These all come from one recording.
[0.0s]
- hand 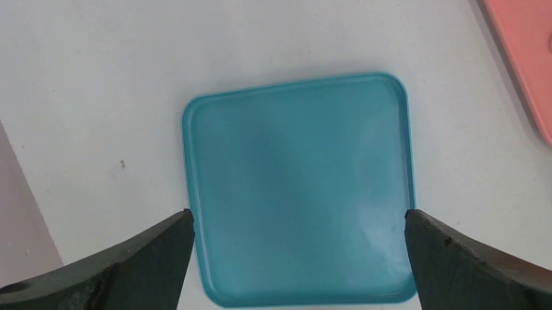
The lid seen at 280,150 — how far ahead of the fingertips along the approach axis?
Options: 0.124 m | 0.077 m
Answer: 0.124 m
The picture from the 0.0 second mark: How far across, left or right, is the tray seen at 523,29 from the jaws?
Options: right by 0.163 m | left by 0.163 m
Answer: right by 0.163 m
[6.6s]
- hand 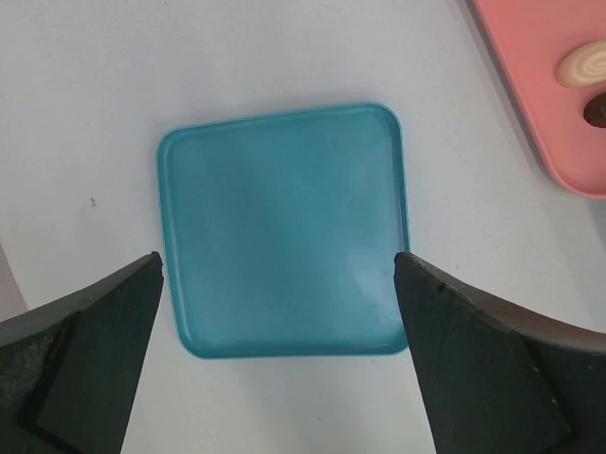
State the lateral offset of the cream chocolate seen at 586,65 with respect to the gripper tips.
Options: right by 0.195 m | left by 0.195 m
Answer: right by 0.195 m
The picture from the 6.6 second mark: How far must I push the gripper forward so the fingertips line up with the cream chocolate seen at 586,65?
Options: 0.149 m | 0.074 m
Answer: 0.149 m
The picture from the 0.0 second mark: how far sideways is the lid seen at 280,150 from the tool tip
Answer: left by 0.015 m
